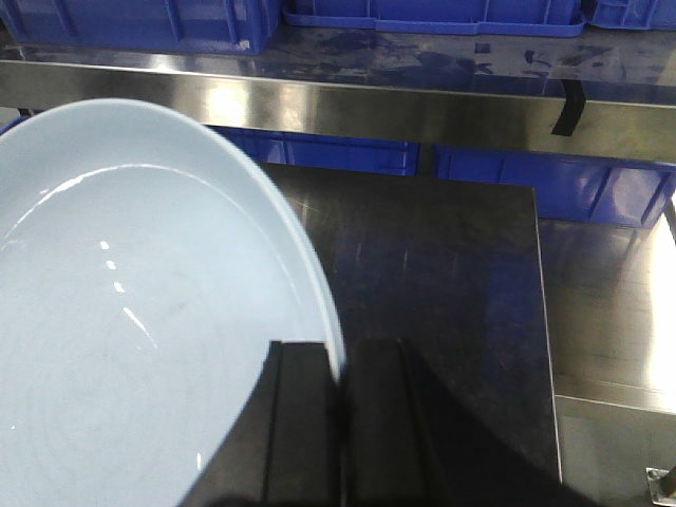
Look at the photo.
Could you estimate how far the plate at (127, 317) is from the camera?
0.171 metres
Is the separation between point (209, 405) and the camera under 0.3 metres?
yes
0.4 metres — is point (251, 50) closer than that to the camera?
no
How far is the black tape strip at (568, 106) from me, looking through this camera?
0.486 metres
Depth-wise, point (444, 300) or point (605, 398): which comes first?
point (444, 300)
